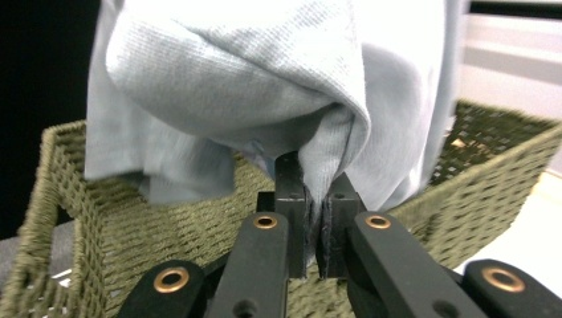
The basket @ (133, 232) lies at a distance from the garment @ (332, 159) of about 11.5 in.
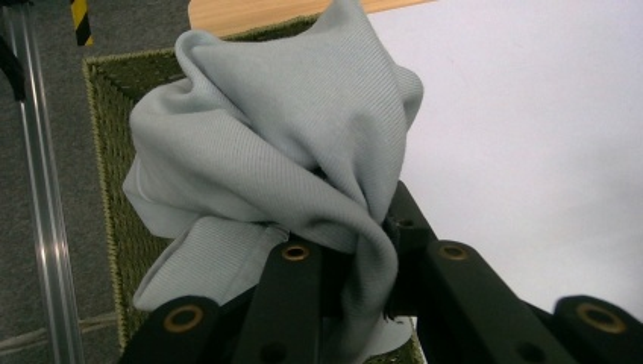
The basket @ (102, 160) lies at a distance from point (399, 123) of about 12.5 in.
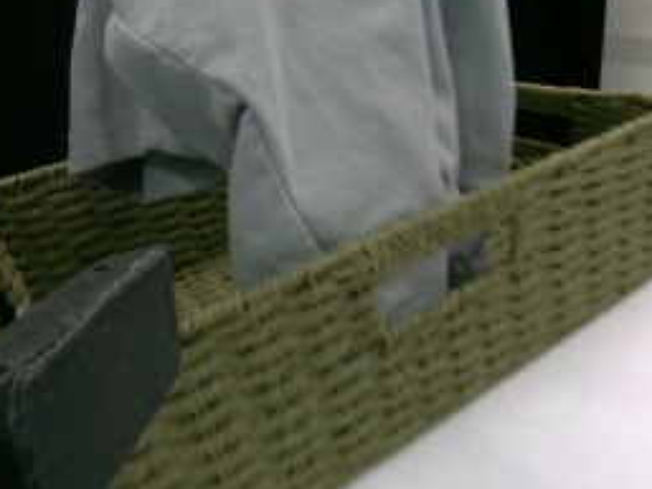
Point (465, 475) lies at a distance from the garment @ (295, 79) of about 7.6 in.
